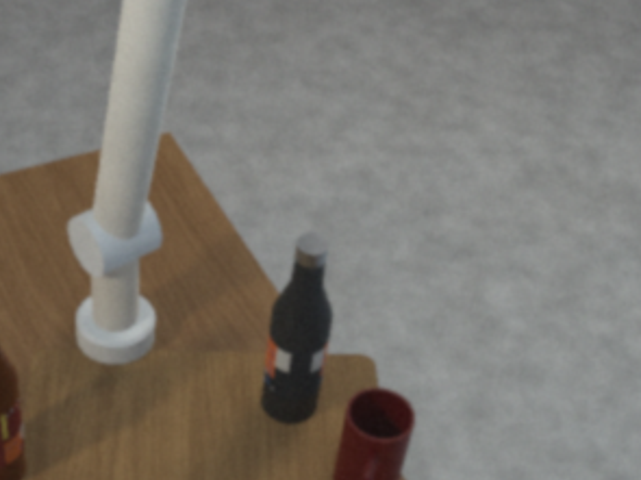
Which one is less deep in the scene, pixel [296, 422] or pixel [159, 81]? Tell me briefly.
Closer: pixel [159, 81]
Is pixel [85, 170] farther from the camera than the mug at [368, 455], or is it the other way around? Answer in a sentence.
The farther one is pixel [85, 170].
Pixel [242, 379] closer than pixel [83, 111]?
yep
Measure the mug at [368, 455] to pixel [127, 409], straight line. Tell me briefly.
Best guess: 0.27 m.
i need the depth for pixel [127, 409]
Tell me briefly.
Roughly 1.28 m from the viewpoint.
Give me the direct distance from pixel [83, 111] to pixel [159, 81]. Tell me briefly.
About 1.74 m apart.
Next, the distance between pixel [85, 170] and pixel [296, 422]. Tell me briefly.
Somewhere around 0.46 m.
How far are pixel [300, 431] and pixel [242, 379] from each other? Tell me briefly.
Straight line: 0.09 m.
